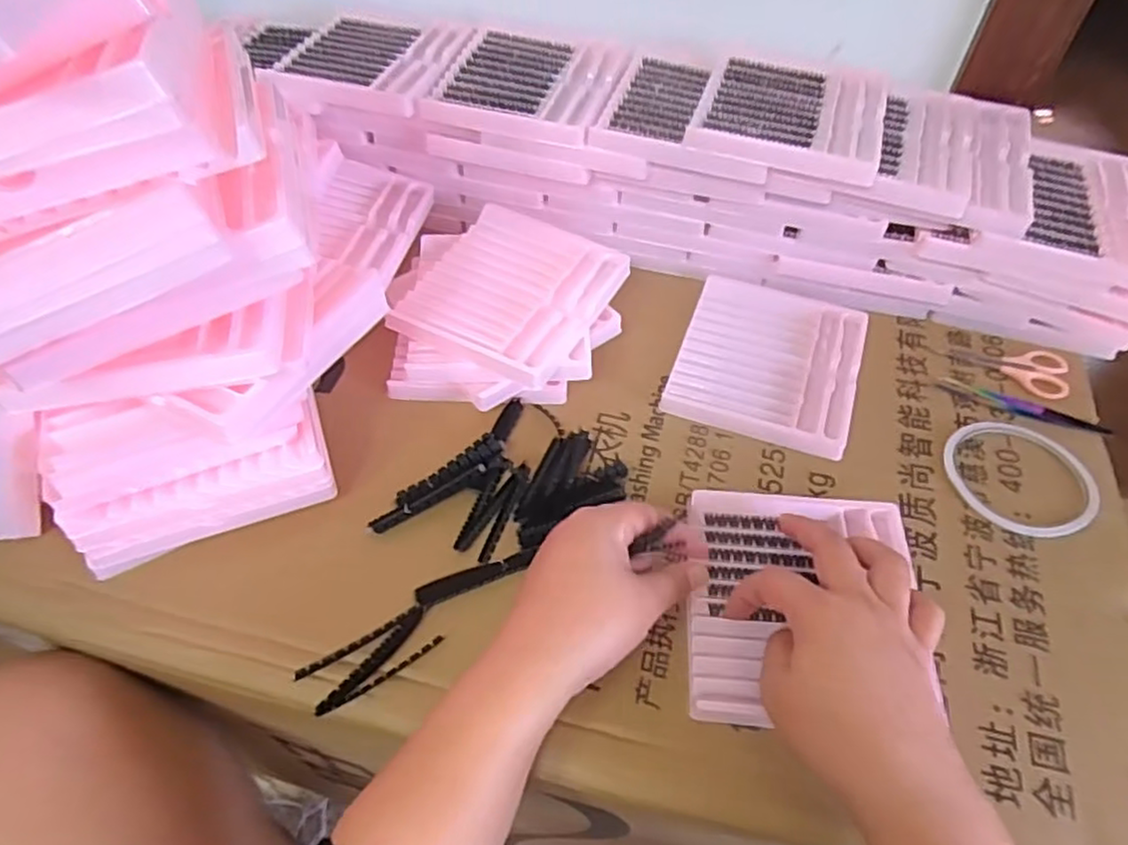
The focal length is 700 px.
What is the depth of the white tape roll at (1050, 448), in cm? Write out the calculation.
Opposite edges: (948, 437), (1092, 522)
Physical size ≈ 11.2 cm
Apparent size = √((1092 − 948)² + (522 − 437)²) = 167 px
Depth = focal length × physical size / apparent size = 700 × 11.2 / 167 = 46.9 cm
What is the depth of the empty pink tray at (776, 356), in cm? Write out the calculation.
Opposite edges: (680, 347), (856, 391)
Physical size ≈ 14.0 cm
Apparent size = √((856 − 680)² + (391 − 347)²) = 181 px
Depth = focal length × physical size / apparent size = 700 × 14.0 / 181 = 54.1 cm
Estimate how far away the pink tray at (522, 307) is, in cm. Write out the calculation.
Opposite edges: (385, 322), (627, 258)
Physical size ≈ 18.7 cm
Apparent size = √((627 − 385)² + (322 − 258)²) = 250 px
Depth = focal length × physical size / apparent size = 700 × 18.7 / 250 = 52.4 cm
